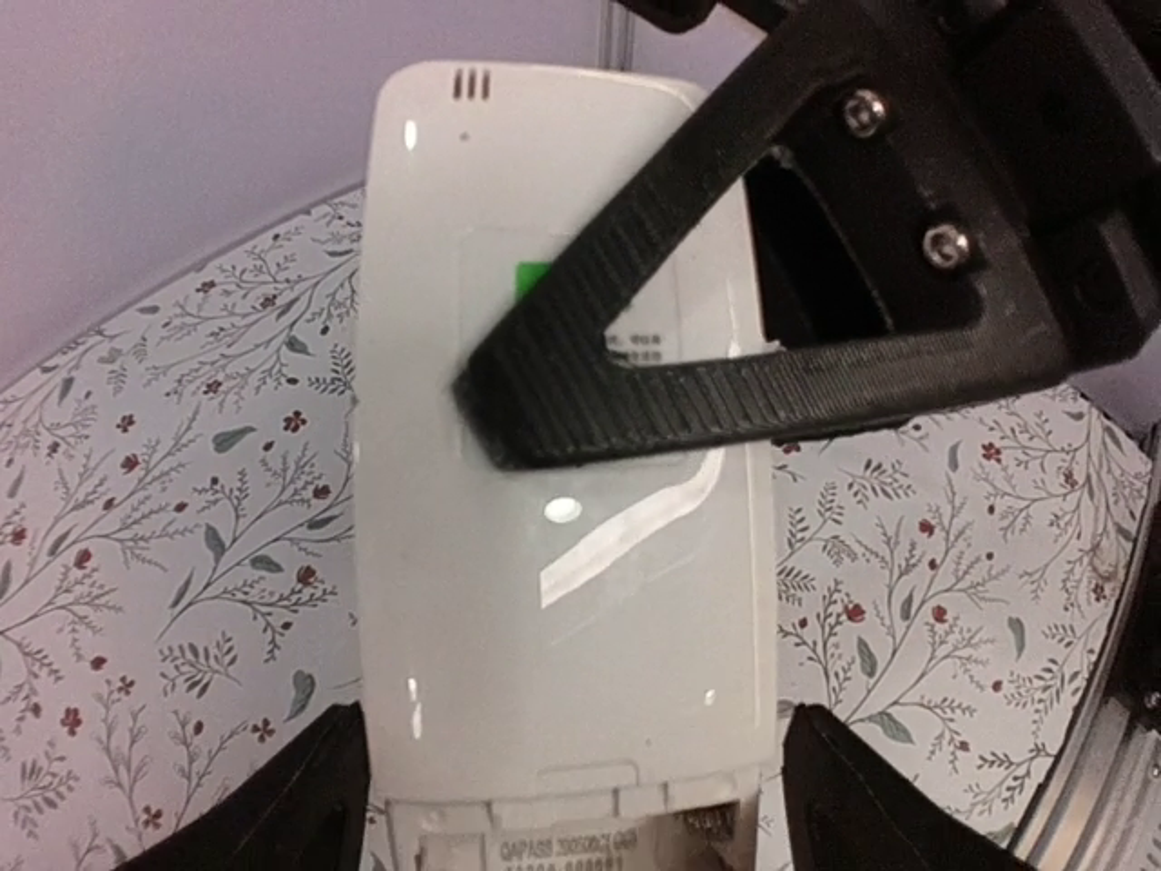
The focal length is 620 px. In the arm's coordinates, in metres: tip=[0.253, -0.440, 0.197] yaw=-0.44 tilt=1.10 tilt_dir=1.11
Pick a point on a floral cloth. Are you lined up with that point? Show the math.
Floral cloth: at (178, 621)
Spot straight below the gripper: (577, 746)
Gap right in the picture ≈ -0.214 m
Gap up in the picture ≈ 0.074 m
Picture right, in the arm's axes = (cos(yaw), sin(yaw)) = (cos(-0.44), sin(-0.44)) = (0.905, -0.426)
Picture up, in the arm's axes = (-sin(yaw), cos(yaw)) = (0.426, 0.905)
Move = gap right × picture right + gap up × picture up = -0.214 × (0.905, -0.426) + 0.074 × (0.426, 0.905) = (-0.162, 0.158) m
New position = tip + move = (0.253, -0.440) + (-0.162, 0.158) = (0.091, -0.282) m
Distance to move = √((-0.162)² + 0.158²) = 0.226 m
Lined up (within 0.02 m)? 0.226 ≥ 0.02, so no
